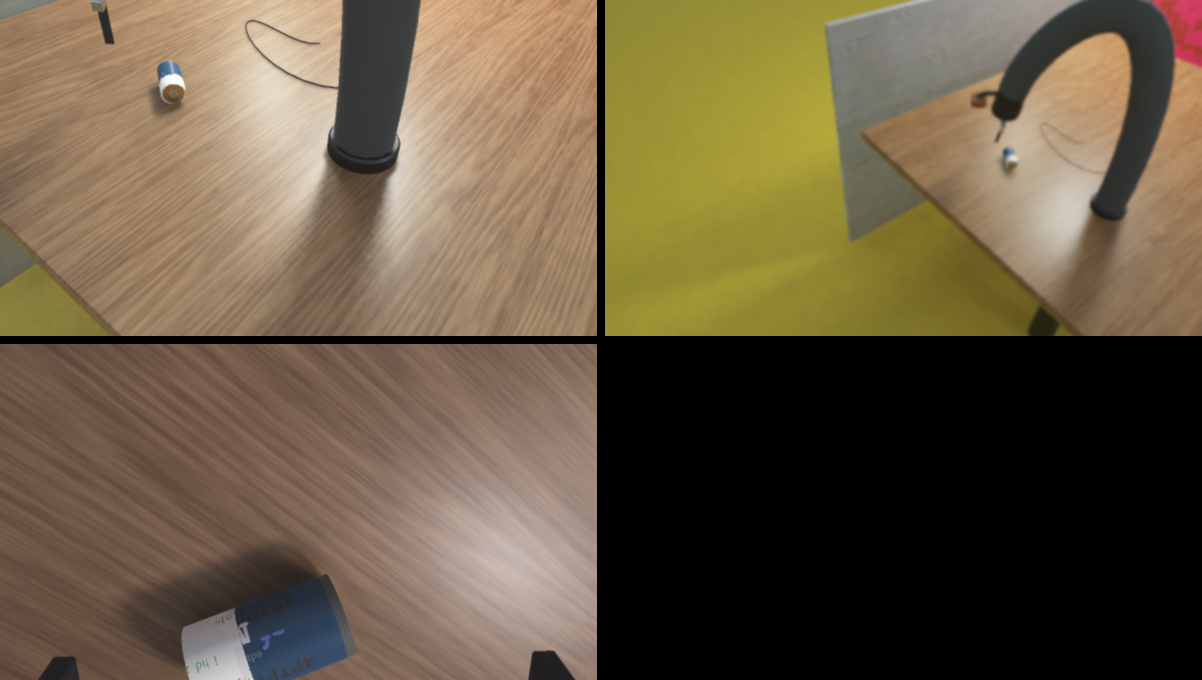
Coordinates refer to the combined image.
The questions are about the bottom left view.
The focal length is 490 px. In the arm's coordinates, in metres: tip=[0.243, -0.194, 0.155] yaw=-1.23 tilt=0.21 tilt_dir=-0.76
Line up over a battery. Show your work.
Battery: pixel (269, 639)
Spot straight below the gripper: (251, 503)
Gap right in the image ~ 0.002 m
Gap up in the image ~ -0.042 m
Image right, in the arm's axes = (cos(yaw), sin(yaw)) = (cos(-1.23), sin(-1.23)) = (0.334, -0.942)
Image up, in the arm's axes = (-sin(yaw), cos(yaw)) = (0.942, 0.334)
Move = gap right * image right + gap up * image up = 0.002 * (0.334, -0.942) + (-0.042) * (0.942, 0.334) = (-0.039, -0.016) m
Goal = tip + move = (0.243, -0.194) + (-0.039, -0.016) = (0.204, -0.210) m
Length of the move = sqrt((-0.039)**2 + (-0.016)**2) = 0.042 m
Lined up before moving (within 0.02 m)? 0.042 >= 0.02, so no
